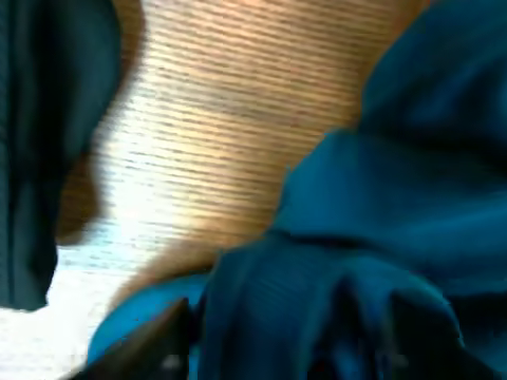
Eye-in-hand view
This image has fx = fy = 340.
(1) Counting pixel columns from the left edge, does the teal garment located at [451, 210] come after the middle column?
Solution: Yes
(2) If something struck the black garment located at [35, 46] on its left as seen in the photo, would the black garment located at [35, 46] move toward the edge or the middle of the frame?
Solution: The middle
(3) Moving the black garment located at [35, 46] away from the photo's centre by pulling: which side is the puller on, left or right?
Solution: Left
